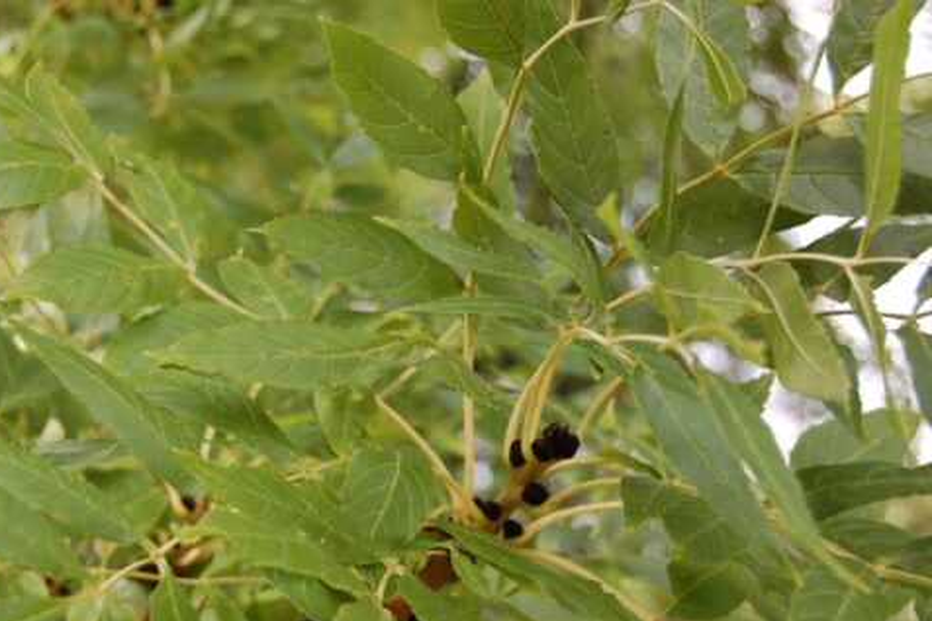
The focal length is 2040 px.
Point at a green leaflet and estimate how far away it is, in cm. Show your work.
Location: (288, 353)
Edge pixels: (157, 353), (406, 357)
Apparent size = √((406 - 157)² + (357 - 353)²) = 249 px
True size ≈ 8.2 cm
Distance = focal length × true size / apparent size = 2040 × 8.2 / 249 = 67.2 cm
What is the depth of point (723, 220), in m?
0.73
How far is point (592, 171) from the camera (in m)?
0.70
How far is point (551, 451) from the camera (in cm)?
72.7
